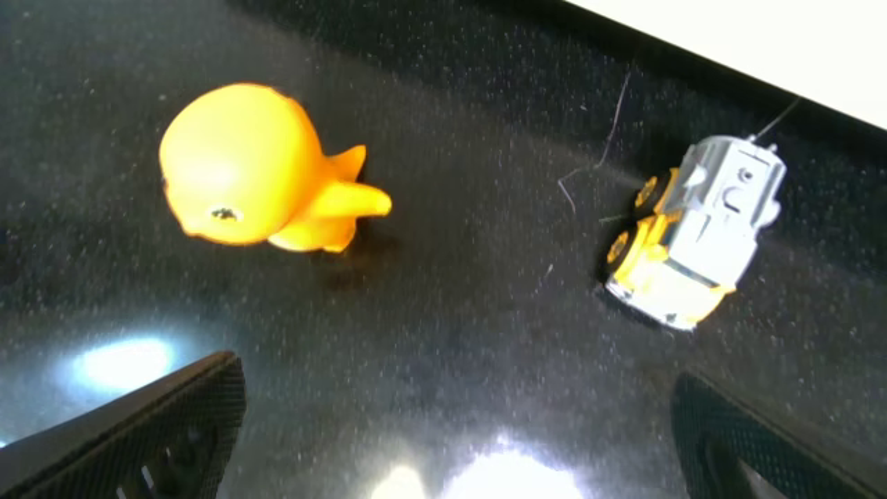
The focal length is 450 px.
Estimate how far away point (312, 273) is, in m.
0.298
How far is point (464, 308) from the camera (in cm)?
29.2
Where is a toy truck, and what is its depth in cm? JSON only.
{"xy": [693, 229], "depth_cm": 23.2}
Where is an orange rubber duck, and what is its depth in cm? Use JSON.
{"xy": [257, 173], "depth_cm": 17.6}
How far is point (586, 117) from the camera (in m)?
0.318
